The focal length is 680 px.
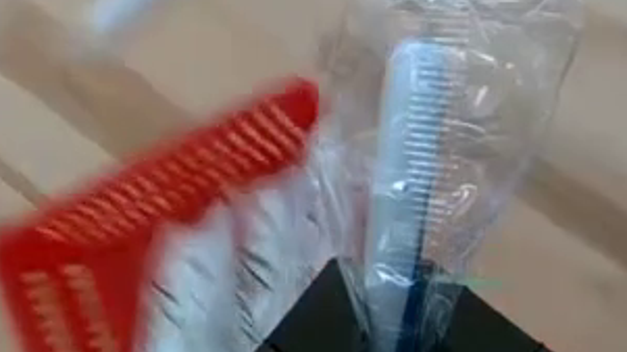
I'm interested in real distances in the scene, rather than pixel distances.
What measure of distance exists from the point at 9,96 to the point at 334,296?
1.014 ft

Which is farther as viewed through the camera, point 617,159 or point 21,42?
point 21,42

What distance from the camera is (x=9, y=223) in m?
0.341

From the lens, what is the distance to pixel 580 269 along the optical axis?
0.281 meters

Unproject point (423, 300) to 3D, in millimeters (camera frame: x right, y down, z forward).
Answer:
(14, 16, 89)

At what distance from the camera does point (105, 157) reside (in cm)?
33.3

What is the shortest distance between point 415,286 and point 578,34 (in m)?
0.233

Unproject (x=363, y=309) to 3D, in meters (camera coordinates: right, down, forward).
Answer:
(0.007, 0.017, 0.088)

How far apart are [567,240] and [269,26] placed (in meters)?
0.165

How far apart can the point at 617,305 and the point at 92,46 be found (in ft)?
0.890

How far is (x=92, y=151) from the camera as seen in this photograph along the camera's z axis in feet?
1.097

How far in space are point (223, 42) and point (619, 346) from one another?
0.221 metres

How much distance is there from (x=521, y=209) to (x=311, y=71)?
112 mm

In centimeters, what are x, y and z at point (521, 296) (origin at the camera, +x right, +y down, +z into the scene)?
(8.8, 5.1, 28.5)

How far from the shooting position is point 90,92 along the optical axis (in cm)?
33.8

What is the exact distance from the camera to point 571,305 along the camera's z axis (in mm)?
281

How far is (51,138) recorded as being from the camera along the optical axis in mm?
340

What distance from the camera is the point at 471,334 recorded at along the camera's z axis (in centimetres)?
7.8

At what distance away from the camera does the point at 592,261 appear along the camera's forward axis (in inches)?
11.05
